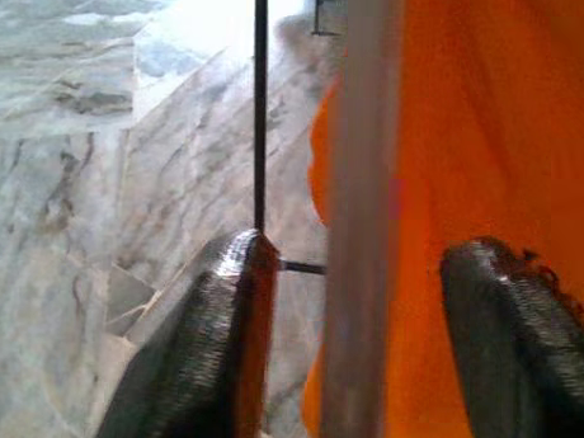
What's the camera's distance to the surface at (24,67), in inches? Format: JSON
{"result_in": 48.5}
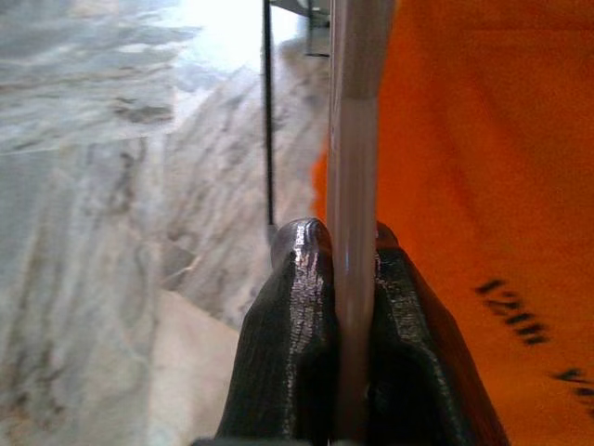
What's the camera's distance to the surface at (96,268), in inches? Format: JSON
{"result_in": 34.6}
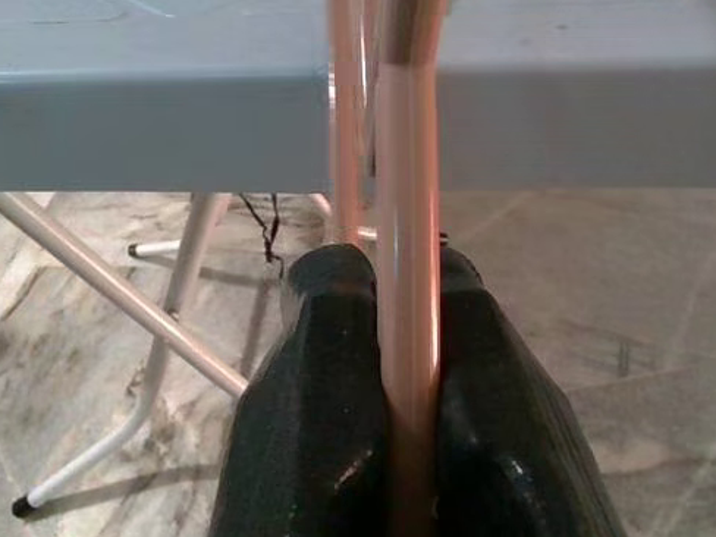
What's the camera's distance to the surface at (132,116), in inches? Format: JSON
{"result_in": 6.5}
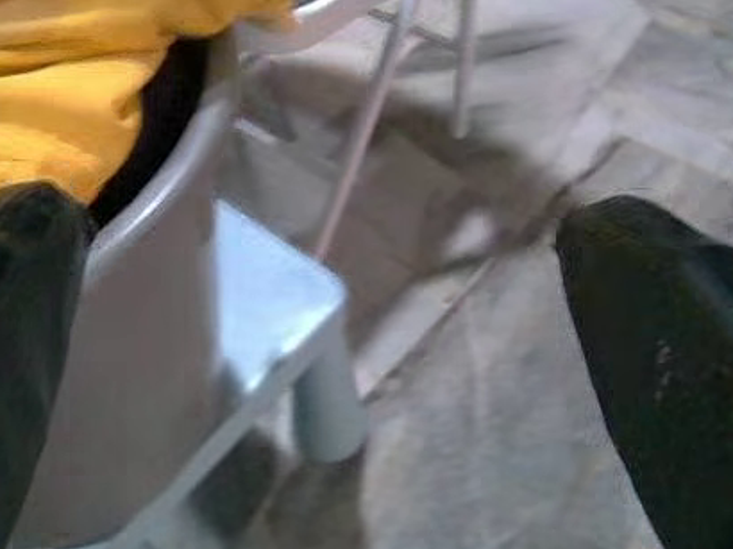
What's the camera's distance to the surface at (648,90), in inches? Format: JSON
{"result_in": 49.4}
